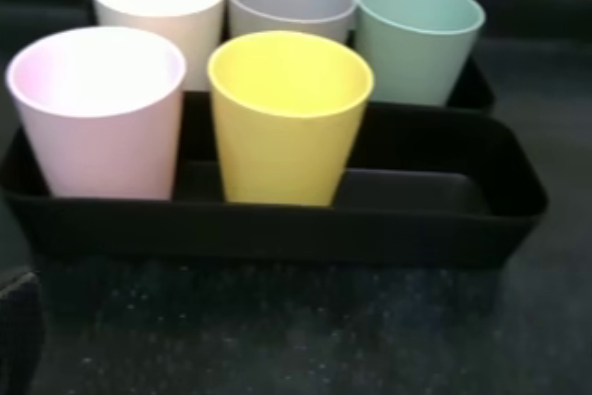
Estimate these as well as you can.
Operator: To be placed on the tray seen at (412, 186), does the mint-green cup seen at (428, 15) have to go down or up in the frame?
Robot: down
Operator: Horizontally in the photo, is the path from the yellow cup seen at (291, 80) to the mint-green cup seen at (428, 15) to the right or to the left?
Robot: right
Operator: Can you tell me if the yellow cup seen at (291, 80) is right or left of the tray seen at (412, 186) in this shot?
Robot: left
